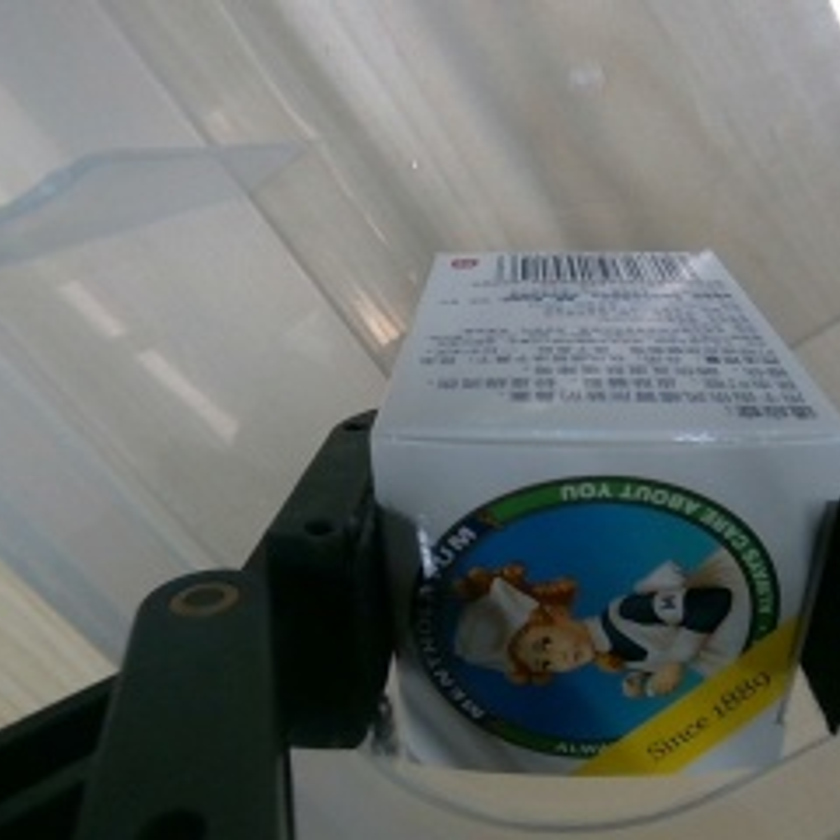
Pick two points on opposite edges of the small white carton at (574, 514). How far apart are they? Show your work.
True span ≈ 4.4 cm
Endpoints: (386, 514), (824, 514)
Span in pixels = 824 − 386 = 438 px
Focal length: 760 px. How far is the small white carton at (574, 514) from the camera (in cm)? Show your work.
Distance = focal length × true span ÷ span in pixels = 760 × 4.4 ÷ 438 = 7.6 cm
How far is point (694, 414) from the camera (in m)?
0.076
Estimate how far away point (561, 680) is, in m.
0.081
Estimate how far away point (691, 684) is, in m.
0.081
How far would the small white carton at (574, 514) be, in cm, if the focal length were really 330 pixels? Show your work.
Distance = focal length × true span ÷ span in pixels = 330 × 4.4 ÷ 438 = 3.3 cm
